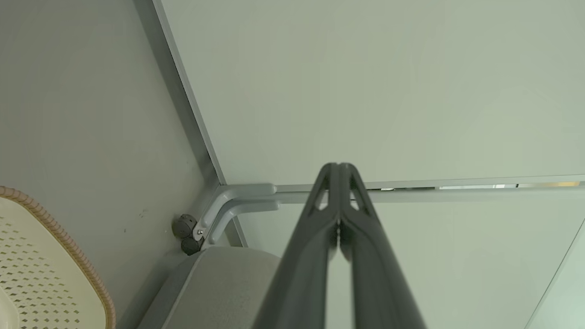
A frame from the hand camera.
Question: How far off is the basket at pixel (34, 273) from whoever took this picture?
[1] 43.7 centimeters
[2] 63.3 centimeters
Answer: 1

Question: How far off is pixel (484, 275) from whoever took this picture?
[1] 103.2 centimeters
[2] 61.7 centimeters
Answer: 1

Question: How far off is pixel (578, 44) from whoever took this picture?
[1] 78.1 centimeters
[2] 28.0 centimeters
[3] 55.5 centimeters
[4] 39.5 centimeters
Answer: 3

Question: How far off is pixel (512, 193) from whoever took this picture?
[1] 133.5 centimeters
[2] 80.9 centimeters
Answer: 2

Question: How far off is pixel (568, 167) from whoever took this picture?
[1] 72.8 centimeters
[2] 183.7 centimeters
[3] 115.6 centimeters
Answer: 1

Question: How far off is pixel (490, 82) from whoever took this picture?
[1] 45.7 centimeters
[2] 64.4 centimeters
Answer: 2

